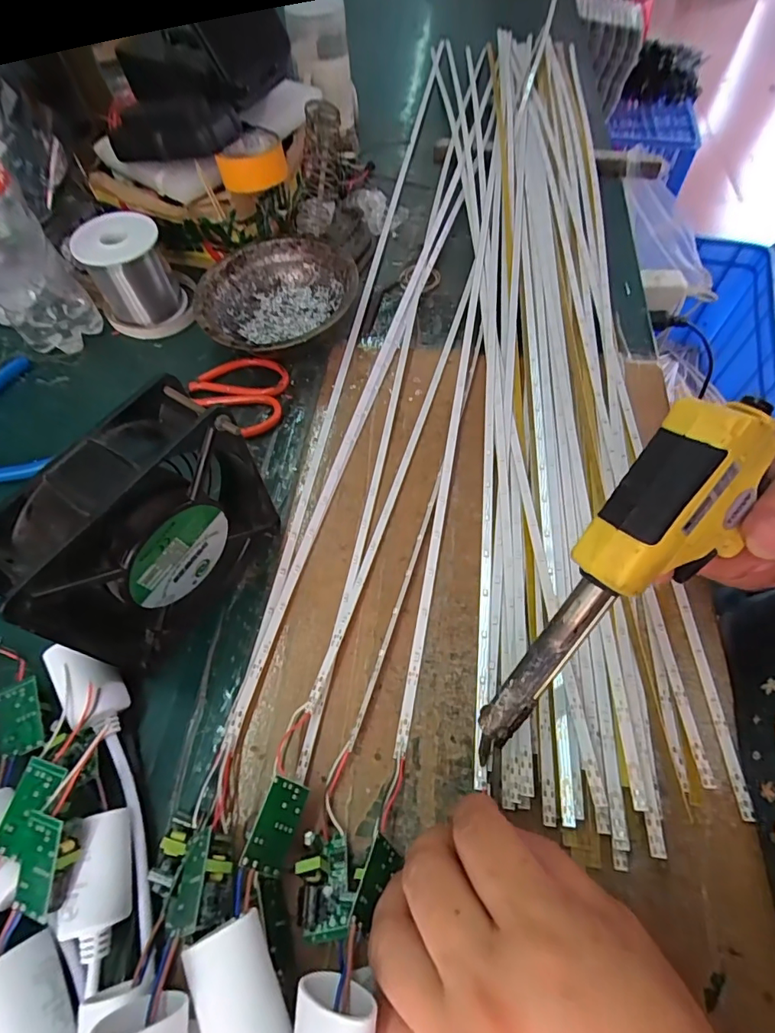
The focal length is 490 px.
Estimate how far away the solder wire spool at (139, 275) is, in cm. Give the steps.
Opposite edges: (96, 216), (173, 336)
Actual size ≈ 11.7 cm
Size in pixels = sqrt((173 - 96)^2 + (336 - 216)^2) = 143 px
Distance from the camera = focal length * actual size / size in pixels = 490 * 11.7 / 143 = 40.1 cm
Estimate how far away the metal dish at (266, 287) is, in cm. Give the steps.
Opposite edges: (194, 308), (359, 281)
Actual size ≈ 13.7 cm
Size in pixels = sqrt((359 - 194)^2 + (308 - 281)^2) = 167 px
Distance from the camera = focal length * actual size / size in pixels = 490 * 13.7 / 167 = 40.2 cm
